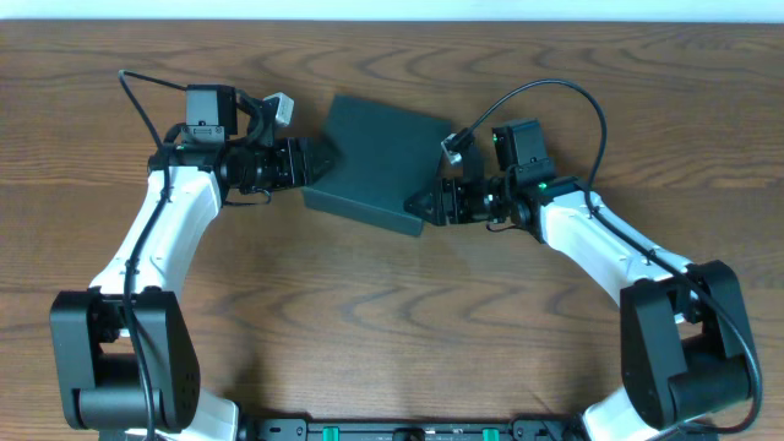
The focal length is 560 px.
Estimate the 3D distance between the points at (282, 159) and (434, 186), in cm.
20.8
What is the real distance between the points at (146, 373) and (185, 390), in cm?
4.3
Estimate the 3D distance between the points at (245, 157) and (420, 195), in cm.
24.7
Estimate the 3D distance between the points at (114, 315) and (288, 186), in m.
0.317
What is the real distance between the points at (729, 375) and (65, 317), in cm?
52.8
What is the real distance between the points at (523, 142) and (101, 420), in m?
0.524
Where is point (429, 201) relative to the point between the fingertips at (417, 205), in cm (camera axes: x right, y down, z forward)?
2.0, -0.6, 2.1
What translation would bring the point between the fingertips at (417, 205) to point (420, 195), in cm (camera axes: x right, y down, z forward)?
0.3, -1.3, -5.2
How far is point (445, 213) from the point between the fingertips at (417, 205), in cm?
8.2
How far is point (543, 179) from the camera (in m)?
0.695
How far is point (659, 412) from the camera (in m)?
0.455
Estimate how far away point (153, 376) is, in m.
0.440
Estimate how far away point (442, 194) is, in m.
0.762
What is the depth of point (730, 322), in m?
0.453
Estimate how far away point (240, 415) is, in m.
0.700
